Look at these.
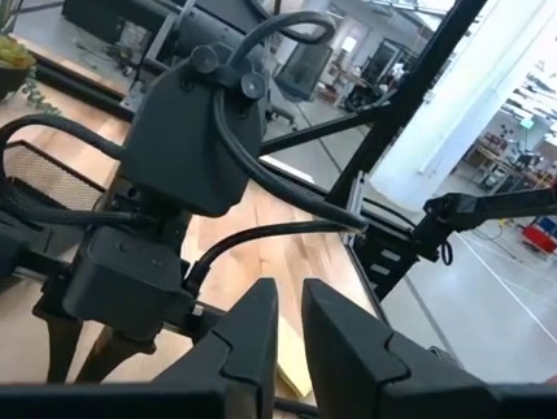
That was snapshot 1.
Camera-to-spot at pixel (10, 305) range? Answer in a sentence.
The camera is 27.8 cm from the spot at pixel (10, 305).
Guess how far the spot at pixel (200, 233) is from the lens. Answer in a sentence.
It's 54.2 cm away.
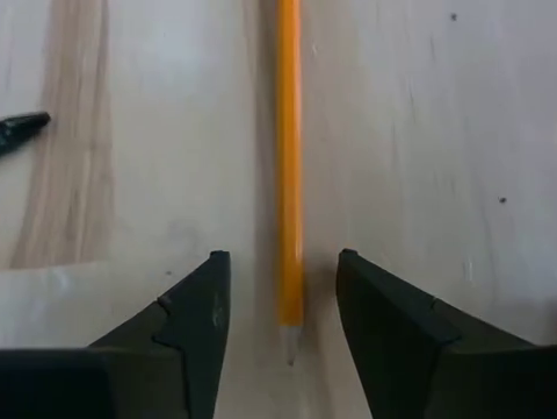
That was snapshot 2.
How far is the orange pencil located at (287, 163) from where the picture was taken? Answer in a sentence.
It's 12.2 cm away.
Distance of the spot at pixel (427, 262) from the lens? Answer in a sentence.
The camera is 12.4 cm from the spot at pixel (427, 262).
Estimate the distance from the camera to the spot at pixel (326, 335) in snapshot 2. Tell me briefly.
Looks like 11.8 cm.
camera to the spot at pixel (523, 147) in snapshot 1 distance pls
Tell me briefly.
428.0 cm or so.
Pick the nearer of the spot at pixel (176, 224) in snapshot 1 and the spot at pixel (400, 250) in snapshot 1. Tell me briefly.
The spot at pixel (176, 224) in snapshot 1, I think.
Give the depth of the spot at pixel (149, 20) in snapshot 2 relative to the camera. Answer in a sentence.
The spot at pixel (149, 20) in snapshot 2 sits about 13.5 cm away.
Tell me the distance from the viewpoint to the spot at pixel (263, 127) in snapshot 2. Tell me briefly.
Maybe 12.9 cm.
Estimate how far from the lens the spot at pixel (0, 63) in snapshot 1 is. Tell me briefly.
Estimated at 51.8 cm.
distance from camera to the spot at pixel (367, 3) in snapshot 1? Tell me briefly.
Estimated at 418.5 cm.
